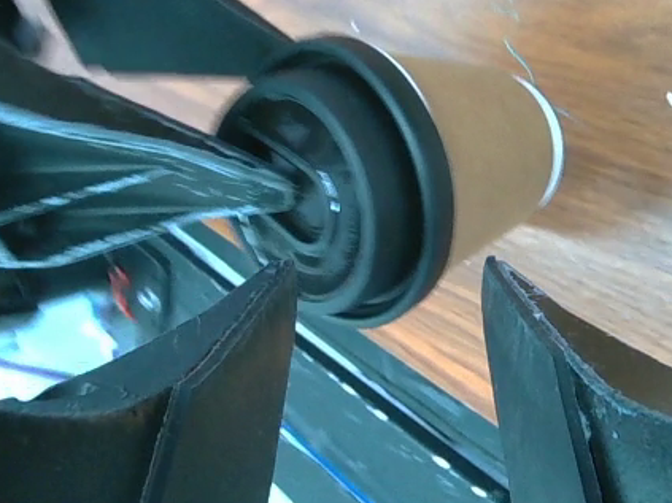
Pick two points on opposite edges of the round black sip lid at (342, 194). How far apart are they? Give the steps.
Physical size ~ 8.2 cm
Edges: (311, 40), (369, 326)
Size in the image = sqrt((369 - 311)**2 + (326 - 40)**2) = 292 px
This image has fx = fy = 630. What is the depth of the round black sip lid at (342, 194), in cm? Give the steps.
Depth = focal length * physical size / size in the image = 630 * 8.2 / 292 = 17.7 cm
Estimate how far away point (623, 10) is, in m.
0.21
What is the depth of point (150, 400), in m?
0.07
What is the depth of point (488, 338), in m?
0.14
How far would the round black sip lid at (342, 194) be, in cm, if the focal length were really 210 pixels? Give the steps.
Depth = focal length * physical size / size in the image = 210 * 8.2 / 292 = 5.9 cm
